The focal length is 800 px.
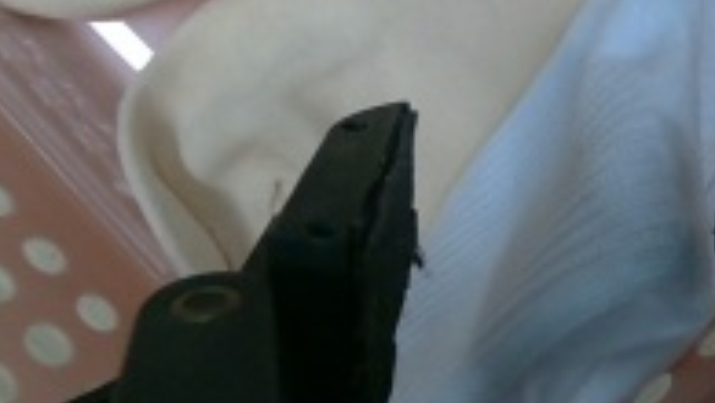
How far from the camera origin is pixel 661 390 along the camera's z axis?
131 millimetres

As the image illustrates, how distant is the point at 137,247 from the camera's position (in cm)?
18.6

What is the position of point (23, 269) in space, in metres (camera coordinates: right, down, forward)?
(-0.060, 0.012, 0.163)

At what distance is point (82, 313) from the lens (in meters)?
0.166

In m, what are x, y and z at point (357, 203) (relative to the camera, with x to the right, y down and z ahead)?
(0.000, 0.000, 0.078)

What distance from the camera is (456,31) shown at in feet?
0.535

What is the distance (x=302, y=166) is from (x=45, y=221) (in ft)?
0.172

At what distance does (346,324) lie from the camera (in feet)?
0.244

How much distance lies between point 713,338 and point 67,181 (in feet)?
0.445

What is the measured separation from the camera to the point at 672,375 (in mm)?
131

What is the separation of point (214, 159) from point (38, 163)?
1.53 inches

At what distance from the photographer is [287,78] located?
16.8cm

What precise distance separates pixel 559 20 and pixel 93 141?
0.104 metres

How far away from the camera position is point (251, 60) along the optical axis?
6.64 inches

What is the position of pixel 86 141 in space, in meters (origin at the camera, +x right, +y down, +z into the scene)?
(-0.057, -0.014, 0.185)

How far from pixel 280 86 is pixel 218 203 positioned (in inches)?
1.12

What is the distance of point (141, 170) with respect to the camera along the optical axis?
17.1 centimetres
